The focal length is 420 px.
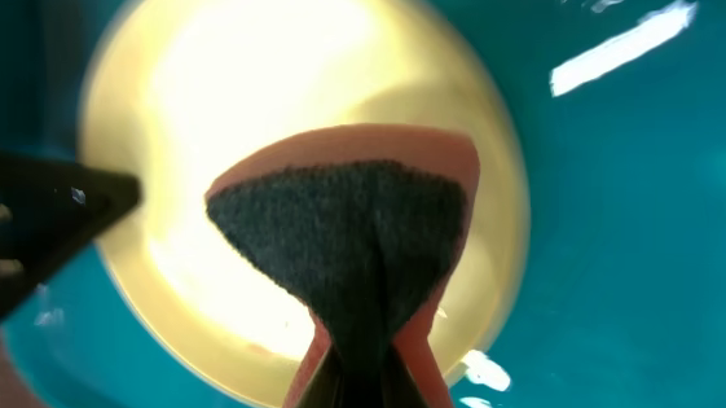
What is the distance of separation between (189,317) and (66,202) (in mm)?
83

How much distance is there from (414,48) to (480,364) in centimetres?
13.3

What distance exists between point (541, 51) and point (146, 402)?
284 mm

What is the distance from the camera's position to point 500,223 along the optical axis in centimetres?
16.2

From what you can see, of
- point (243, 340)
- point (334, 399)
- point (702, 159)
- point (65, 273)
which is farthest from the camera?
point (65, 273)

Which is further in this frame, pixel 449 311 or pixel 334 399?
pixel 449 311

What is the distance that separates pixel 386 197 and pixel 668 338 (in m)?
0.147

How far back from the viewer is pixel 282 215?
76 mm

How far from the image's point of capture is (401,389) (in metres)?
0.070

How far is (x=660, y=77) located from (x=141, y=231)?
0.229m

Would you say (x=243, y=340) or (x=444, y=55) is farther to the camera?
(x=243, y=340)

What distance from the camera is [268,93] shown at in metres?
0.175

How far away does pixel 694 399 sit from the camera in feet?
0.519

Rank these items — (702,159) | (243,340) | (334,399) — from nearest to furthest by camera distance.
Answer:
1. (334,399)
2. (702,159)
3. (243,340)

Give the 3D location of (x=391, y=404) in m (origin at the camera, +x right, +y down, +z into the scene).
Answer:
(0.004, 0.031, 0.064)

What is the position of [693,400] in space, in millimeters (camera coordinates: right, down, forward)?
(126, 75, 159)

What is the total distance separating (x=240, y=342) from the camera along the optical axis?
21.5 centimetres

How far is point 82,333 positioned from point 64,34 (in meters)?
0.174

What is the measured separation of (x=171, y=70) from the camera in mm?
183

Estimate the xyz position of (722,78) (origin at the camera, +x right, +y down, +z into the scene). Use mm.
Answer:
(112, -39, 131)

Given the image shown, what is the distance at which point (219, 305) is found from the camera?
8.36 inches

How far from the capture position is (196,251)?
0.207 metres

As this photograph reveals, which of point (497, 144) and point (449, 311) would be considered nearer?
point (497, 144)
